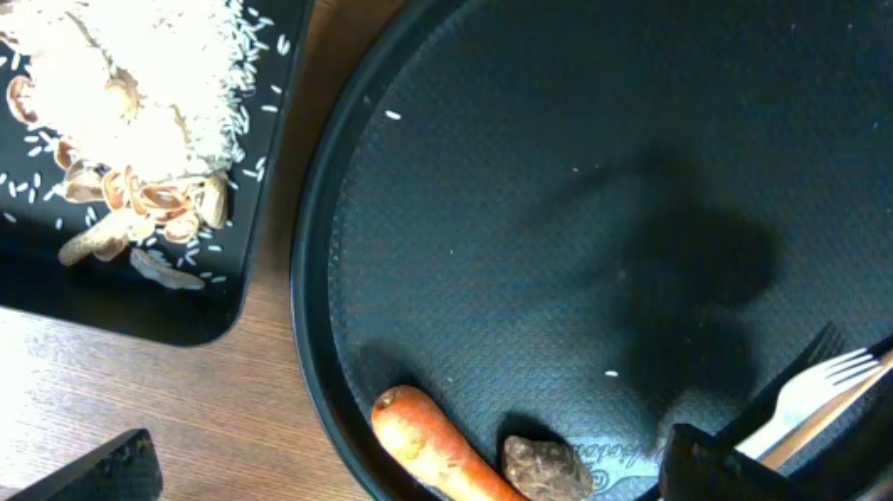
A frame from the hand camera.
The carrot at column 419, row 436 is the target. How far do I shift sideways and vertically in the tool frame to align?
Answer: right: 0.2 cm, down: 11.5 cm
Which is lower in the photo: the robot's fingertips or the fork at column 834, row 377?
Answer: the robot's fingertips
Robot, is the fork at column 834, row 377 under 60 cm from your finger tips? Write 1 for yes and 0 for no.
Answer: 1
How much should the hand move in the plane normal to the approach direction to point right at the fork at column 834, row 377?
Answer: right: 23.3 cm, down: 11.7 cm
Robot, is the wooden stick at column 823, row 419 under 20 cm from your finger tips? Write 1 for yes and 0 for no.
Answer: 0
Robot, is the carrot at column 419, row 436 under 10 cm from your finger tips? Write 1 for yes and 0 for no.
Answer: 0
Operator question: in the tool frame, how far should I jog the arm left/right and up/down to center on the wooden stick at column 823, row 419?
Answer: right: 22.7 cm, down: 13.8 cm
